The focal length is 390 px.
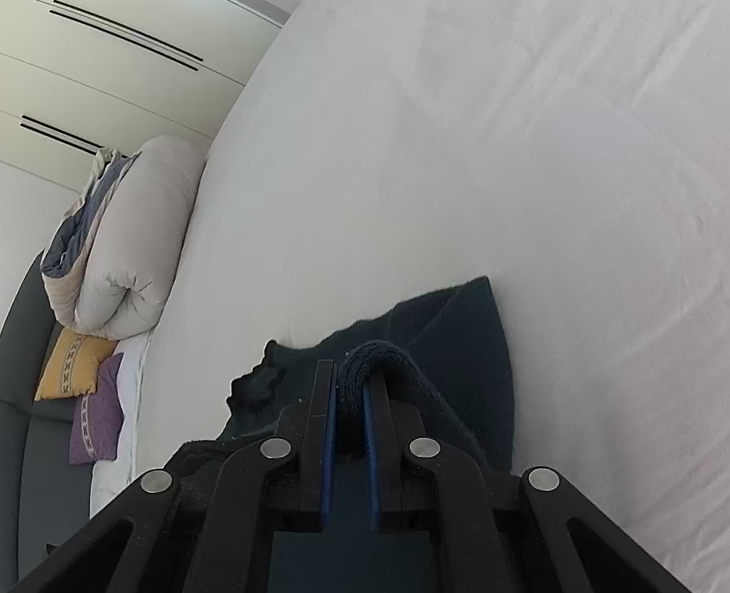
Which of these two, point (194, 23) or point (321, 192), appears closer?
point (321, 192)

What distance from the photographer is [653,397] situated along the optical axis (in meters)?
0.152

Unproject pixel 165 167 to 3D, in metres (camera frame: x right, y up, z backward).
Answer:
(-0.761, 0.489, -1.295)

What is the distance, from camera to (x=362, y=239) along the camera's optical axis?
15.62 inches

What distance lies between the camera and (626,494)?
0.482 feet

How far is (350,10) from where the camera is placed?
65.1cm

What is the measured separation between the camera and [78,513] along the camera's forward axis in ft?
3.944

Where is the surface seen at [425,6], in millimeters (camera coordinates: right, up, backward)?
(85, 382, -410)

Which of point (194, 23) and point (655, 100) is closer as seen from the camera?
point (655, 100)

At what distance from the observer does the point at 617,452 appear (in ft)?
0.523

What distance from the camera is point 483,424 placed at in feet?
0.647

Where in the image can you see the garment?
(458, 333)

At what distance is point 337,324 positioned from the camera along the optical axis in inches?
15.42

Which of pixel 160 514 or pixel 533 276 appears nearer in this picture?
pixel 160 514

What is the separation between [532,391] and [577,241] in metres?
0.093

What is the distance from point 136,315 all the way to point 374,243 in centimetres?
112.2

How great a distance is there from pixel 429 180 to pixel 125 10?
8.307 feet

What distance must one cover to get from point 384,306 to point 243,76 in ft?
8.086
